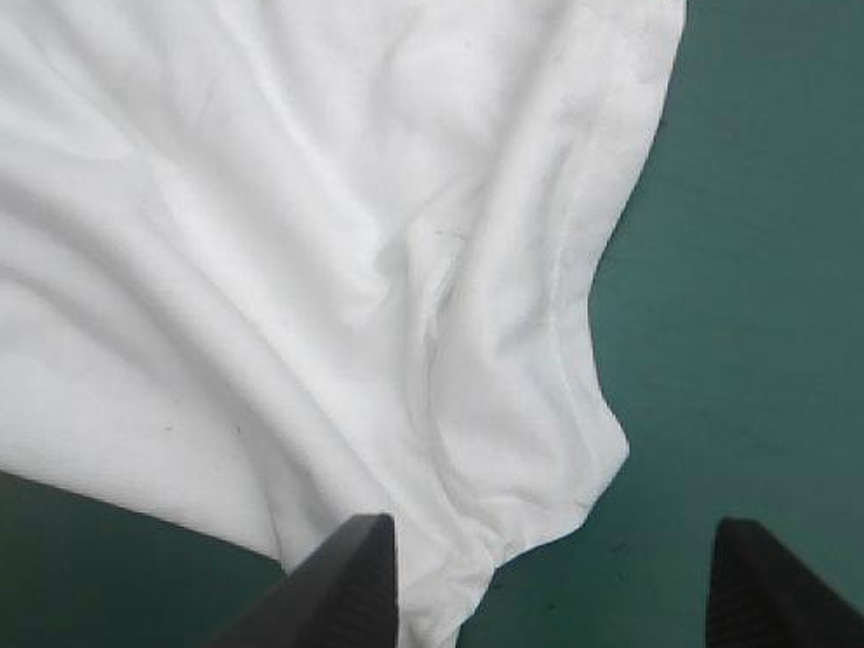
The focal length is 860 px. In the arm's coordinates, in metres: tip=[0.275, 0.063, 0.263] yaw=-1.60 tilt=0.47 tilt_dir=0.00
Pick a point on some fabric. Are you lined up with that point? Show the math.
Fabric: pixel (305, 214)
Going straight down, the gripper lands at: (552, 498)
Offset right in the image ≈ -0.092 m
Offset up in the image ≈ 0.099 m
Image right, in the arm's axes = (cos(yaw), sin(yaw)) = (cos(-1.60), sin(-1.60)) = (-0.029, -1.000)
Image up, in the arm's axes = (-sin(yaw), cos(yaw)) = (1.000, -0.029)
Move = offset right × image right + offset up × image up = -0.092 × (-0.029, -1.000) + 0.099 × (1.000, -0.029) = (0.102, 0.089) m
Goal = tip + move = (0.275, 0.063) + (0.102, 0.089) = (0.377, 0.152) m
Length of the move = √(0.102² + 0.089²) = 0.135 m
Lined up (within 0.02 m)? 0.135 ≥ 0.02, so no
